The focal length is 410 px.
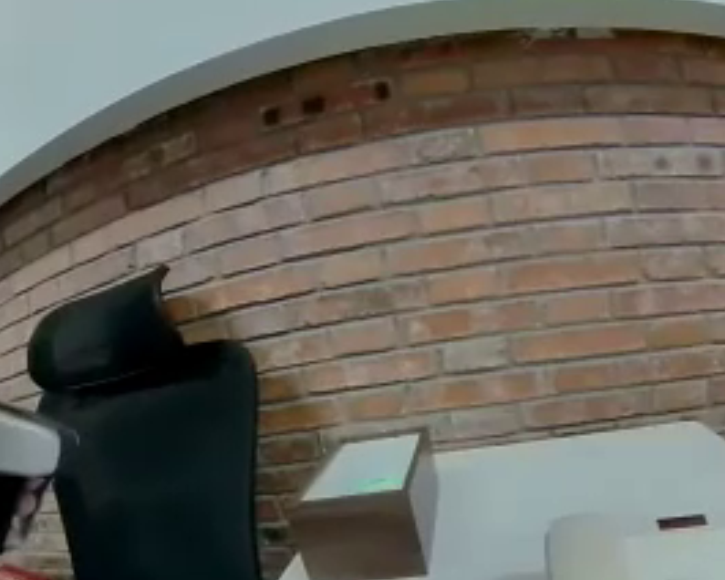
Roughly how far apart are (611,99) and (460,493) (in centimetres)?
69.5

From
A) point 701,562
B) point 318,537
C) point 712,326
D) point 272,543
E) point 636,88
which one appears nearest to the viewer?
point 701,562

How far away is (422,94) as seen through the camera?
72.0cm

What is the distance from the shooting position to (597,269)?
633 millimetres

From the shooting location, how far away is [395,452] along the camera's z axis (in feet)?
1.53

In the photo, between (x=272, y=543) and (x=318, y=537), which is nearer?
(x=318, y=537)

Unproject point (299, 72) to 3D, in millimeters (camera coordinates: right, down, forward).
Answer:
(-122, -392, 777)

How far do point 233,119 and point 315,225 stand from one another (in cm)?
26.7

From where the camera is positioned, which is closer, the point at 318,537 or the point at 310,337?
the point at 318,537

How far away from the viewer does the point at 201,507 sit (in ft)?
2.03

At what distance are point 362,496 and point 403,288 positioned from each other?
0.41 m

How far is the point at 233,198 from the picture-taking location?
2.623 feet

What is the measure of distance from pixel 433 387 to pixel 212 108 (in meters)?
0.67

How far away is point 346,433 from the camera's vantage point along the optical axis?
2.401 feet

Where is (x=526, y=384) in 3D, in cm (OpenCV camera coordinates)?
(27.6, 15.2, 65.4)

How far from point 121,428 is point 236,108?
598mm

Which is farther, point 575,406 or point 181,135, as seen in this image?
point 181,135

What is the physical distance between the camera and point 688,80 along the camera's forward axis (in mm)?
606

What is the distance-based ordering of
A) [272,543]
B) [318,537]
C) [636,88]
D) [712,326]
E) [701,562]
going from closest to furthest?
[701,562] < [318,537] < [712,326] < [636,88] < [272,543]

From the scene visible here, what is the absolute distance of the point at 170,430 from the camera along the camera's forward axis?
0.67m

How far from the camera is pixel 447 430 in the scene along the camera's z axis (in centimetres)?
68.5

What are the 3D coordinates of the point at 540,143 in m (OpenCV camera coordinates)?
(0.280, -0.258, 0.668)

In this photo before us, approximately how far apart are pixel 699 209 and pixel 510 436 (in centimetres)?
53.2
